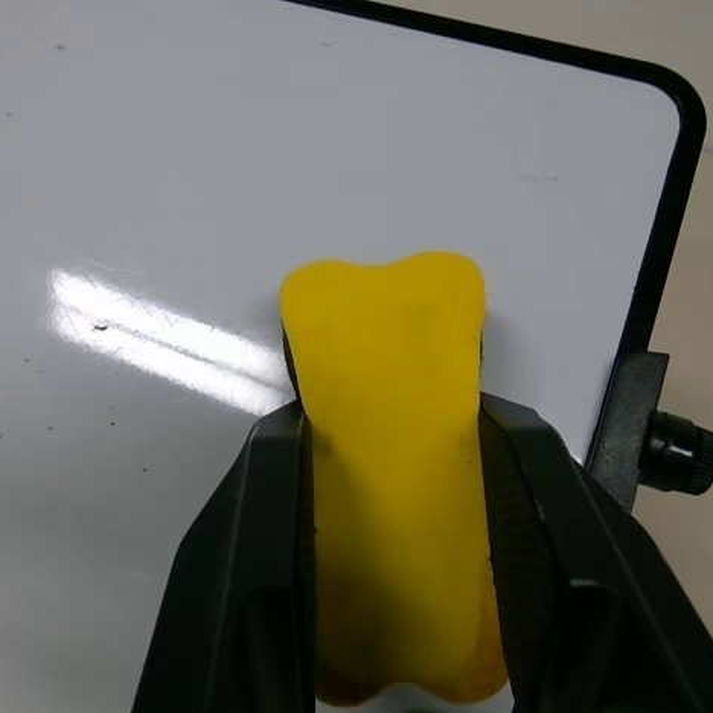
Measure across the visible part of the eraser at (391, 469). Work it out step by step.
Real size ≈ 6.5 cm
Opposite edges: (380, 265), (404, 681)
Apparent size = √((404 − 380)² + (681 − 265)²) = 417 px
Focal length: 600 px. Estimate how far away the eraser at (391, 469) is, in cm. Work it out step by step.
Distance = focal length × real size / apparent size = 600 × 6.5 / 417 = 9.4 cm
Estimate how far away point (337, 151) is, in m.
0.138
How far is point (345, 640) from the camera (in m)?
0.089
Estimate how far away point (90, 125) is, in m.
0.143
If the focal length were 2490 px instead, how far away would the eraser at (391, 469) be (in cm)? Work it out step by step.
Distance = focal length × real size / apparent size = 2490 × 6.5 / 417 = 38.8 cm
